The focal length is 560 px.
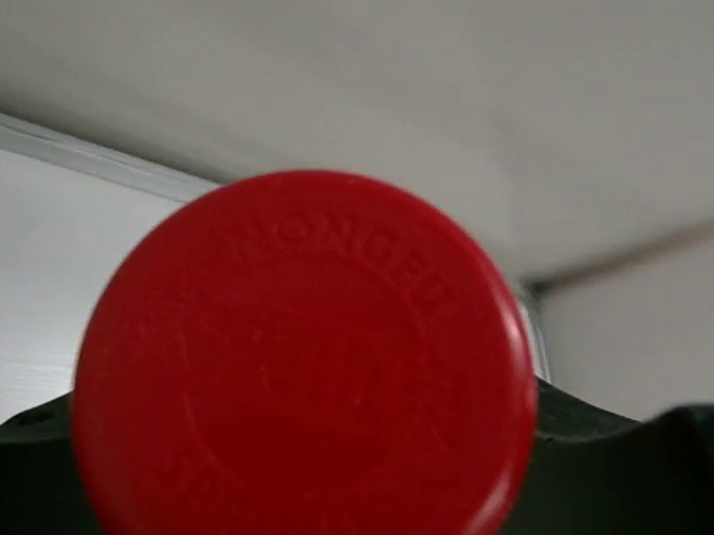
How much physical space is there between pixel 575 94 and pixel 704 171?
0.307m

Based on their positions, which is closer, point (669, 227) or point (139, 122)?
point (139, 122)

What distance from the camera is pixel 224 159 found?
0.667 m

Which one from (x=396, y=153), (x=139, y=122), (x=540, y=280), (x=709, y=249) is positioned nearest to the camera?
(x=139, y=122)

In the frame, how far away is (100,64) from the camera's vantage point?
0.512m

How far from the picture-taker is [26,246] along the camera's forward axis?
1.660 ft

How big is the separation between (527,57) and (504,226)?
15.09 inches

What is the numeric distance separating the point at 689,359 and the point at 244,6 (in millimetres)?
826

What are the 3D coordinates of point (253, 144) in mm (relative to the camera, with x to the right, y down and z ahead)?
(-121, -144, 644)

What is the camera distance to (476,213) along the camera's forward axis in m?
0.843

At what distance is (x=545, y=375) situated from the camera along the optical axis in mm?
1009

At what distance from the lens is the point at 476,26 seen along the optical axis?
0.501 meters

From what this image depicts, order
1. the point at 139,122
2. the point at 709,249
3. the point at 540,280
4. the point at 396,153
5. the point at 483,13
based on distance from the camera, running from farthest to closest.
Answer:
the point at 540,280 → the point at 709,249 → the point at 396,153 → the point at 139,122 → the point at 483,13

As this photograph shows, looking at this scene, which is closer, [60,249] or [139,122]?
[60,249]

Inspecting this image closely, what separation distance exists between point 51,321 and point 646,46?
2.039 feet

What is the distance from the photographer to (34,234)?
51.4 cm

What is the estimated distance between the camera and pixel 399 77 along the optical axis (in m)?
0.556

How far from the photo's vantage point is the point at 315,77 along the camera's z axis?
0.548 metres

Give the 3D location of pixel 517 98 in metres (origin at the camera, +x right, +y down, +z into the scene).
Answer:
(0.174, -0.184, 0.599)

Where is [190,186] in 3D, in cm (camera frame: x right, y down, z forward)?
(-19.7, -9.6, 65.3)

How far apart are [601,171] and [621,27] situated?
27.0cm

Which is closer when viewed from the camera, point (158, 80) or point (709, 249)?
point (158, 80)

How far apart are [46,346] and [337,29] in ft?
1.263
